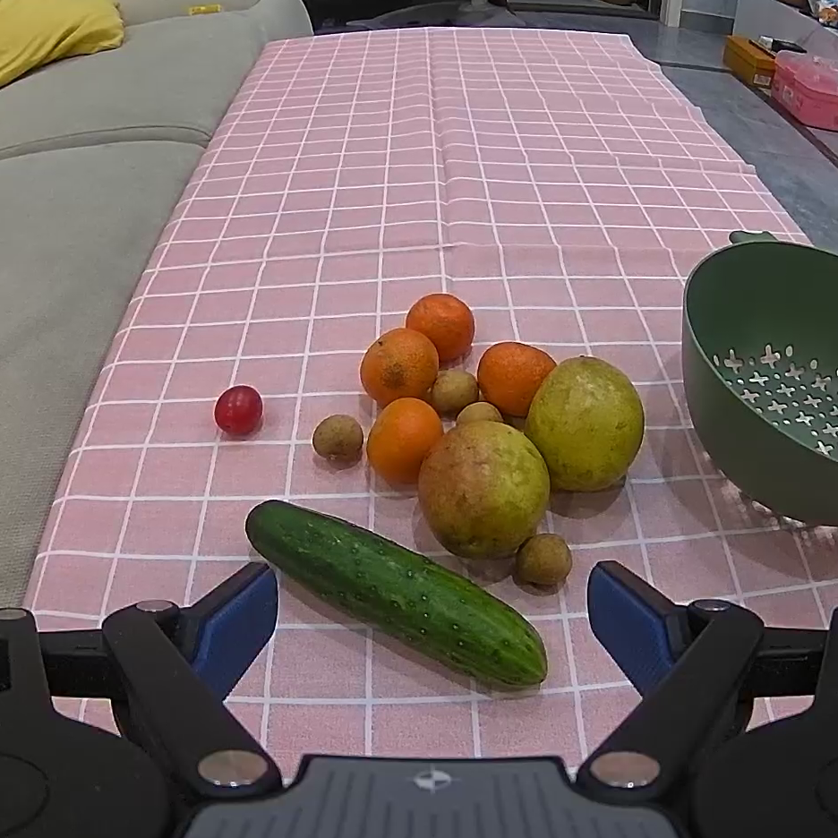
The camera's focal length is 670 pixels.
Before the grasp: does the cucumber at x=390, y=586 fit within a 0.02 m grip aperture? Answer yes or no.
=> No.
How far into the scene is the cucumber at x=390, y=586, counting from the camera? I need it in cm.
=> 27.9 cm.
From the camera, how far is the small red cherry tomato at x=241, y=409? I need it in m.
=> 0.373 m.
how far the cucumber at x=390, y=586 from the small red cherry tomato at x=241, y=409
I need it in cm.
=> 15.3 cm.
